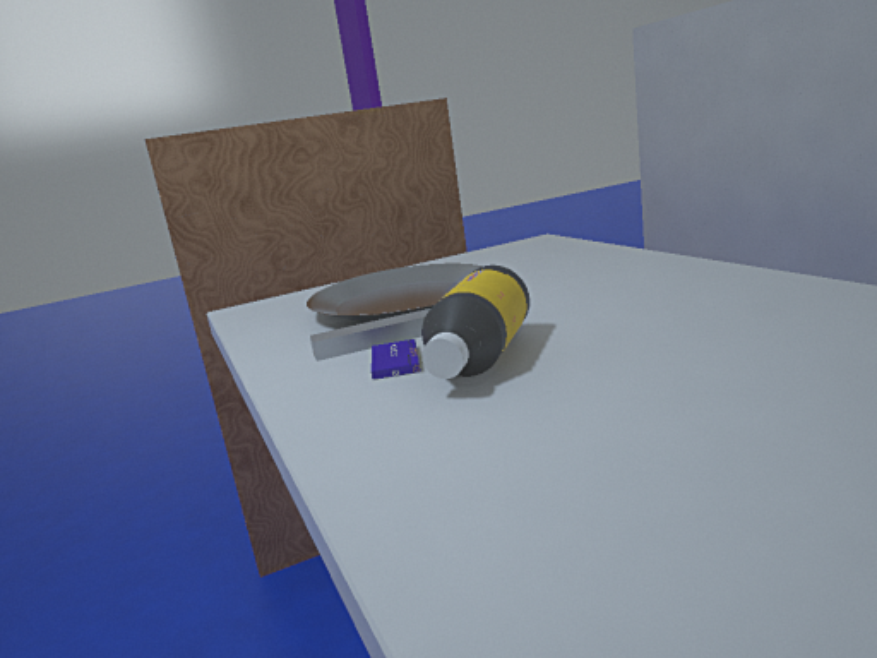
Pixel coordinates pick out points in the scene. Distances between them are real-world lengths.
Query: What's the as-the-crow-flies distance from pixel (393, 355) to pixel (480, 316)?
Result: 106 millimetres
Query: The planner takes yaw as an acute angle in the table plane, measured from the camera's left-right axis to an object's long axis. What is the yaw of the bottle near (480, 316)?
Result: 71°
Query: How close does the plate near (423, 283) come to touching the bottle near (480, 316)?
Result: 54 millimetres
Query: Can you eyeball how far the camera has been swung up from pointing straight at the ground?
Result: 73°
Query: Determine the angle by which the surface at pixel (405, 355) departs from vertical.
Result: 89°
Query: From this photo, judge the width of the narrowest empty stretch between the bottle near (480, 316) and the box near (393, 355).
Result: 16 millimetres
